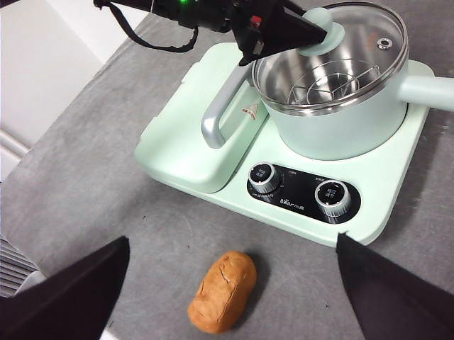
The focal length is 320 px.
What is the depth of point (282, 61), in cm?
35.7
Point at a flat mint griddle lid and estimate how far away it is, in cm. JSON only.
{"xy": [192, 142], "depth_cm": 43.6}
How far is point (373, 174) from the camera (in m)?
0.34
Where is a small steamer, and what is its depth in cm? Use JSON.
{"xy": [333, 130], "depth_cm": 32.2}
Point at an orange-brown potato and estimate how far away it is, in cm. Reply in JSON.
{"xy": [221, 290], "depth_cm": 34.4}
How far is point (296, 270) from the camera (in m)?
0.37
